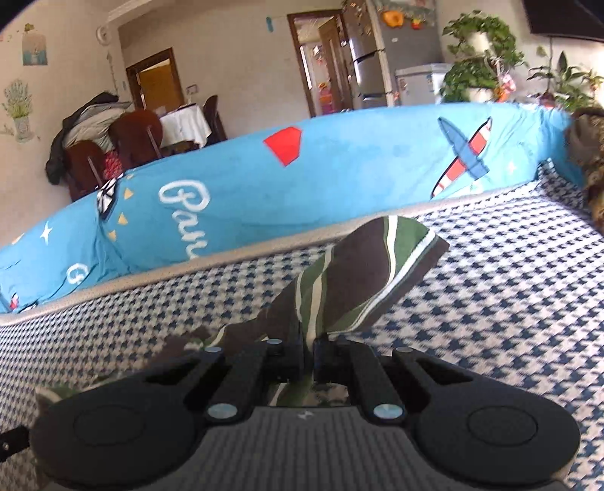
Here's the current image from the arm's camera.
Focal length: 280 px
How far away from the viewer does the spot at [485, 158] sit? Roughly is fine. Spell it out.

Forty centimetres

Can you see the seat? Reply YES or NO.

YES

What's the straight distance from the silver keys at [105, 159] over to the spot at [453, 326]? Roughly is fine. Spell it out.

No silver keys in view

